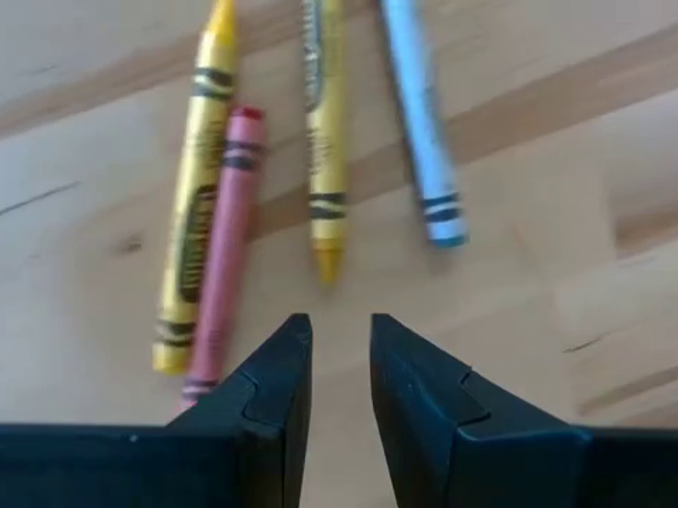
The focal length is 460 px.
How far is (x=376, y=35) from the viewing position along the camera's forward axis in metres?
0.115

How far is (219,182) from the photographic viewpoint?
10.8 cm

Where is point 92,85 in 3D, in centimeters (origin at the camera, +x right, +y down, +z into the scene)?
(-5.8, -4.0, 10.3)

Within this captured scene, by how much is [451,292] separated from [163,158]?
86 millimetres

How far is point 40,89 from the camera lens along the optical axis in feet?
0.331

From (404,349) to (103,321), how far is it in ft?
0.258

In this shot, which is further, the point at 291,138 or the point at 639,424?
the point at 639,424

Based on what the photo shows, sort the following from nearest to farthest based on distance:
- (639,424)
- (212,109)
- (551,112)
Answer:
(212,109), (551,112), (639,424)

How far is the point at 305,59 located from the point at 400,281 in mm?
63

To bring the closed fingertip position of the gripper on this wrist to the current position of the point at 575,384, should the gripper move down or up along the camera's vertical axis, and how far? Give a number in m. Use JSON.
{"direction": "down", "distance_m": 0.021}

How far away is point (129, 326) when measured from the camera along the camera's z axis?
0.116 meters

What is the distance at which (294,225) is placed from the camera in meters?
0.120

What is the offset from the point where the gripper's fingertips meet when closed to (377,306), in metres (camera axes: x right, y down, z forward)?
(0.009, -0.005, 0.019)

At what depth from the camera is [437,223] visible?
4.81 inches

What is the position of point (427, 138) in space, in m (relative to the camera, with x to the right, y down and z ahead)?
(0.022, -0.029, 0.117)

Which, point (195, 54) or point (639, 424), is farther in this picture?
point (639, 424)

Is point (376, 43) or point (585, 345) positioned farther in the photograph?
point (585, 345)

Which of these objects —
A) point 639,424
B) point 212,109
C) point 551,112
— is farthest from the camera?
point 639,424

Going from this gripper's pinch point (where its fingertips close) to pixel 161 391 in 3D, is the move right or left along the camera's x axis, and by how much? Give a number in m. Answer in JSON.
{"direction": "left", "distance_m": 0.050}

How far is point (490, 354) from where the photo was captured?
0.141 metres

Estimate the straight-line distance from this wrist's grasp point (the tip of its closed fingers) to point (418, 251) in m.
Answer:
0.035

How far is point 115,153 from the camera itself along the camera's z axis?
10.7 centimetres

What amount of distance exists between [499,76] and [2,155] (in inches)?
4.97

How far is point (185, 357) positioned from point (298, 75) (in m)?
0.077

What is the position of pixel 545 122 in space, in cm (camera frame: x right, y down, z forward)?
(5.6, -3.6, 13.0)

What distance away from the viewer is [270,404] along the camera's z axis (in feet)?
0.204

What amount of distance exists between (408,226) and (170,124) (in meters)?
0.067
